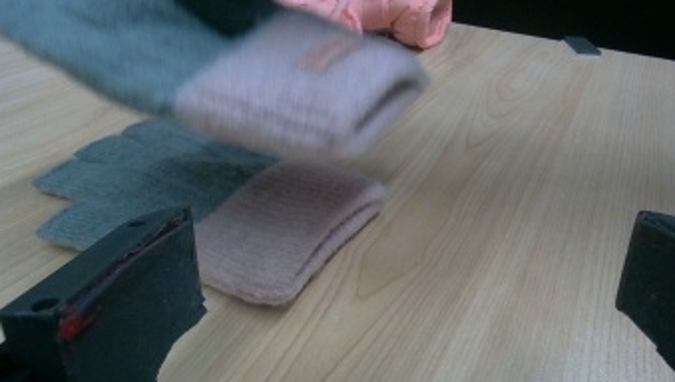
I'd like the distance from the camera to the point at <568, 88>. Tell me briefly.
About 0.320 metres from the camera.

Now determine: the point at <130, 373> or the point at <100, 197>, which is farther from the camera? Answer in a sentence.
That's the point at <100, 197>.

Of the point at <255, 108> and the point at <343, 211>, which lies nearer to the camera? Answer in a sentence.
The nearer one is the point at <255, 108>.

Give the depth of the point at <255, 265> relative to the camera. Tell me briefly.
0.163 metres or so.

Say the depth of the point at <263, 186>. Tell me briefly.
Maybe 0.195 metres.

